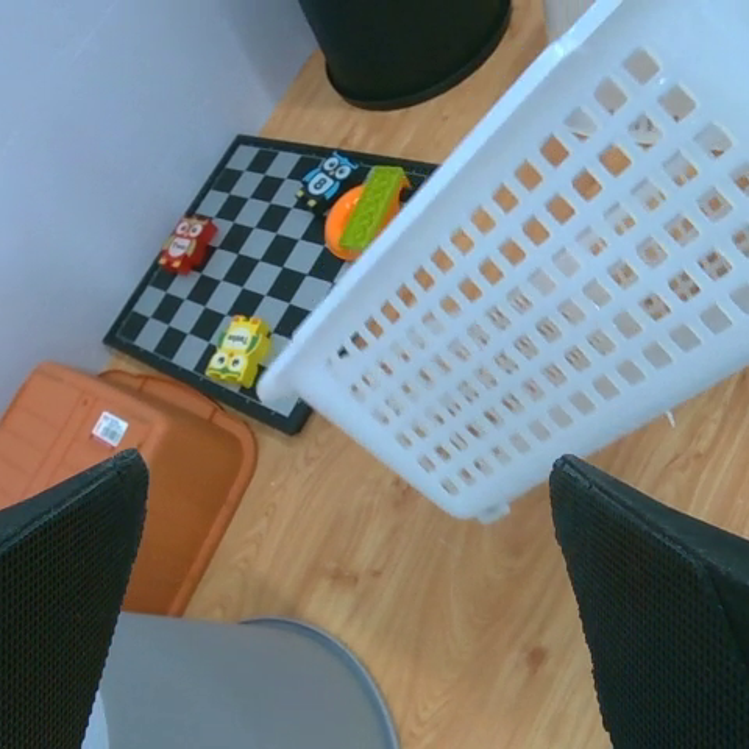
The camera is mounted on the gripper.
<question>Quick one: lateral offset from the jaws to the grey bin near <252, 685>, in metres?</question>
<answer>Left by 0.059 metres.</answer>
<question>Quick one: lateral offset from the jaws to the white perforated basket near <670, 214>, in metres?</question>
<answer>Right by 0.092 metres.</answer>
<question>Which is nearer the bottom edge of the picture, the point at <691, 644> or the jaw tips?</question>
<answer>The point at <691, 644>.</answer>
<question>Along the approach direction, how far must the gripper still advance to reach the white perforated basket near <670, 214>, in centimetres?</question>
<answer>8.1 centimetres.</answer>
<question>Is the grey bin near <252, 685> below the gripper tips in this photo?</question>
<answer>Yes.</answer>
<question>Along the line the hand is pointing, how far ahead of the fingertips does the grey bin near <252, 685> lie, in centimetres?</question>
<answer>3.7 centimetres.</answer>
